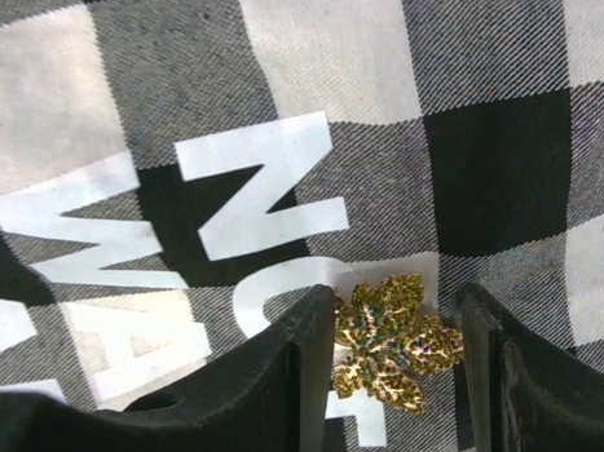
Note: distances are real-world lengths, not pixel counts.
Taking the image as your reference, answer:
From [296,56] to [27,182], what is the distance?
72 millimetres

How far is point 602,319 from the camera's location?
0.478 feet

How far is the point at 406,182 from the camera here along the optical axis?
13.7 cm

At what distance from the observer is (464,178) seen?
0.440 feet

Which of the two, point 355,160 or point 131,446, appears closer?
point 131,446

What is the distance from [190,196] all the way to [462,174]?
0.220 feet

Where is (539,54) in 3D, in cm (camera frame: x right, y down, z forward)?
(5.3, -3.8, 11.9)

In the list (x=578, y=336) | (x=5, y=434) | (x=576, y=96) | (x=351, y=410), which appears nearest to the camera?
(x=5, y=434)

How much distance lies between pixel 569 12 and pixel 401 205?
0.06 meters

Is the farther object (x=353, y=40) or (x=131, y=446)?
(x=353, y=40)

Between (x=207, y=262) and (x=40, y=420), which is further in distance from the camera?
(x=207, y=262)

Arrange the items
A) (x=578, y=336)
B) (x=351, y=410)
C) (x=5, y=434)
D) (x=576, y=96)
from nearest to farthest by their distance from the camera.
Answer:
(x=5, y=434), (x=576, y=96), (x=578, y=336), (x=351, y=410)

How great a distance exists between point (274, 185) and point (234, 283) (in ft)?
0.10

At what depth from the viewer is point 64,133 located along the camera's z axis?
0.465 ft

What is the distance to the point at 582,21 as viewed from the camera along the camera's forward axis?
0.376 feet

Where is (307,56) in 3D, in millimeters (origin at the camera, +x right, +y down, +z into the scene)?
(2, -38, 128)

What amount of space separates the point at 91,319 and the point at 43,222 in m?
0.03

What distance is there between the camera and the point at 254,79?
131mm

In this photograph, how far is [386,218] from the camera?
0.14m

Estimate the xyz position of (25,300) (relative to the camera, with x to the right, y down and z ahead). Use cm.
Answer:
(-7.2, 2.0, 16.4)

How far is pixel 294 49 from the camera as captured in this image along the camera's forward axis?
12.8 cm

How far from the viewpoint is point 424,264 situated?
145 millimetres

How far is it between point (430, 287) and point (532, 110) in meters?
0.05
